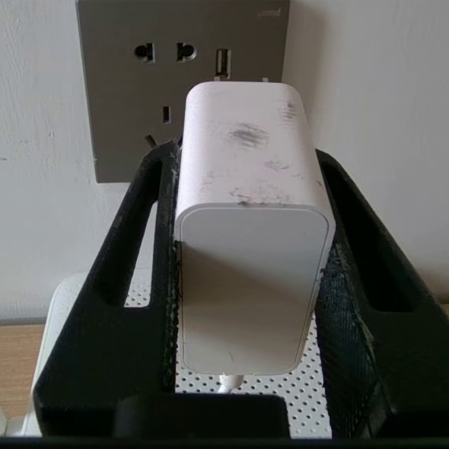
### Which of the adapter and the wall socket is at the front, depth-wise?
That's the adapter.

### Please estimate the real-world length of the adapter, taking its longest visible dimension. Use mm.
About 72 millimeters, I think.

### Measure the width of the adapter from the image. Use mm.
I'd say 30 millimeters.

